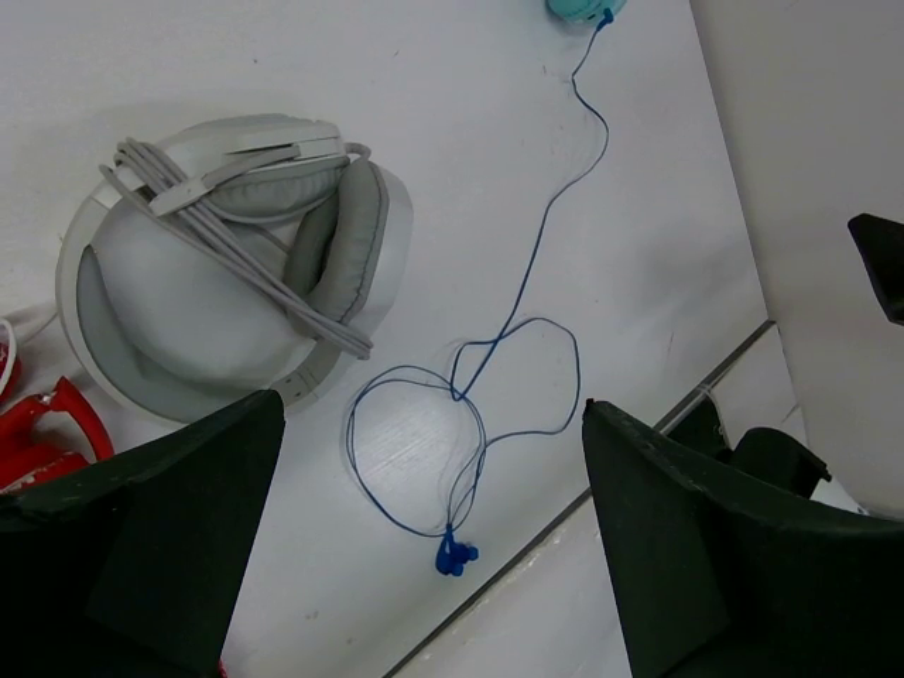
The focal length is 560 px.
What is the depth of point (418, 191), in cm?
45.7
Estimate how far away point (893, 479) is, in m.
0.76
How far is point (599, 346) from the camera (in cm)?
58.0
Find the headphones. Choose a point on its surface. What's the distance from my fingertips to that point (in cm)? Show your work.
Where the fingertips would meet: pixel (429, 406), depth ≈ 14.9 cm
Headphones: pixel (230, 267), depth ≈ 29.8 cm
Ahead = object depth - fingertip depth = 29.8 - 14.9 = 14.9 cm
Right of the fingertips ≈ -11.3 cm
Down from the fingertips ≈ -5.8 cm
Distance = √(ahead² + right² + down²) = √(14.9² + (-11.3)² + (-5.8)²) = 19.6 cm
